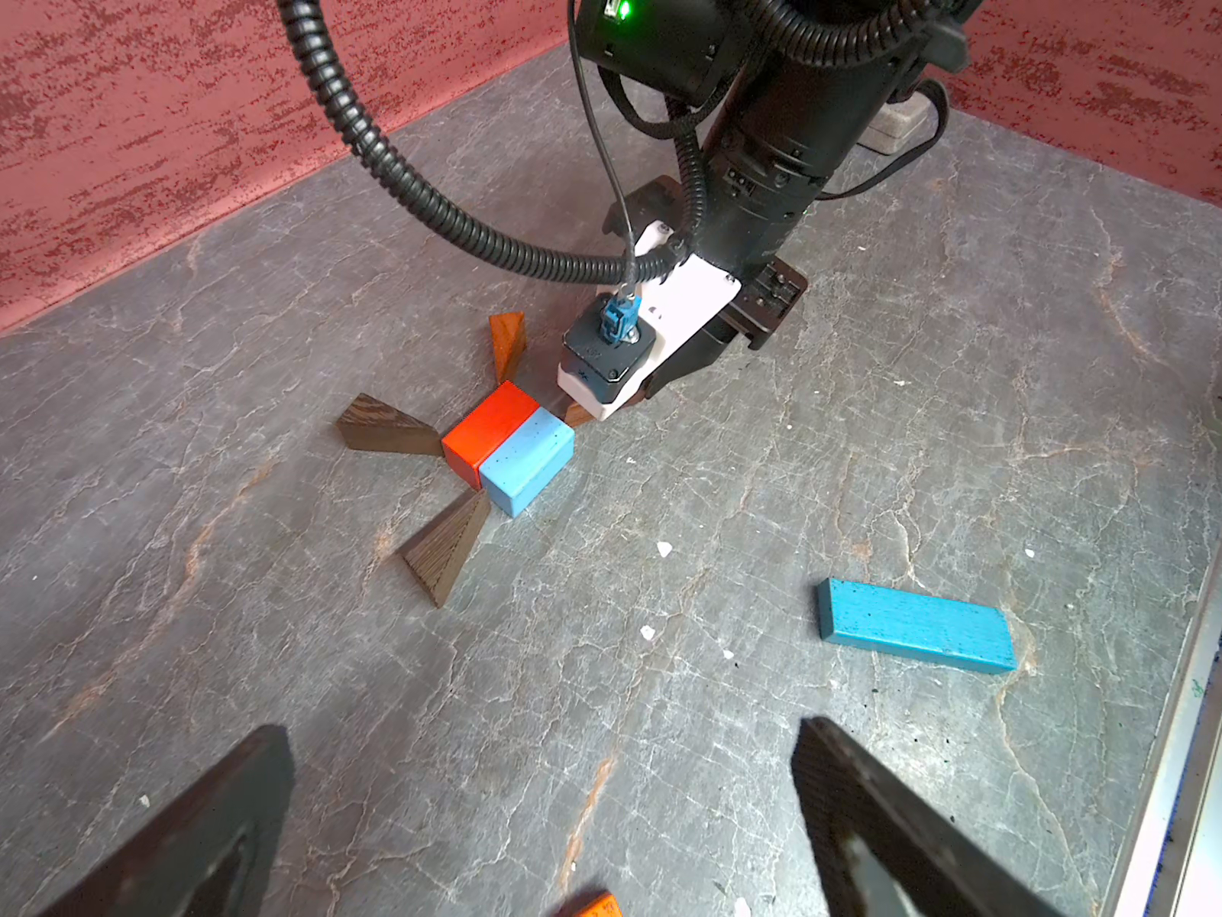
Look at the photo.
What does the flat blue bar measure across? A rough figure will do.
3cm
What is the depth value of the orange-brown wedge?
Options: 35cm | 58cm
35cm
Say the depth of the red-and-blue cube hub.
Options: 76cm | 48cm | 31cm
31cm
